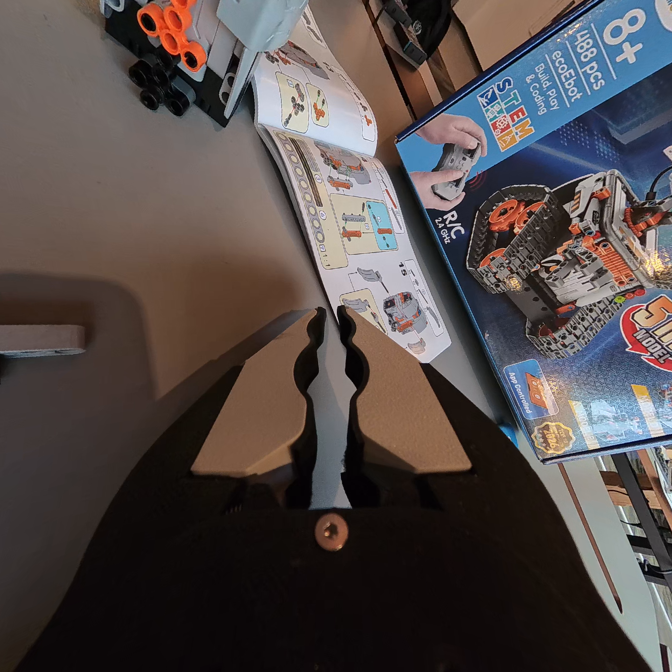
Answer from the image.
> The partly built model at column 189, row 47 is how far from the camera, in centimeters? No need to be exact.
It's about 12 centimeters away.
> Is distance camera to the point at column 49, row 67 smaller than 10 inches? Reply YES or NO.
YES
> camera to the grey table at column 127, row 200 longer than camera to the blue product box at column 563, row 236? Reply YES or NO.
NO
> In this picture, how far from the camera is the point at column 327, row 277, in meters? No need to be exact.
0.17 meters from the camera.
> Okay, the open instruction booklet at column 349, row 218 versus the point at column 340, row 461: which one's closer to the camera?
It looks like the point at column 340, row 461 is nearer.
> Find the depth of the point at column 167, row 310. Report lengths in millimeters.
The depth is 113 millimeters.
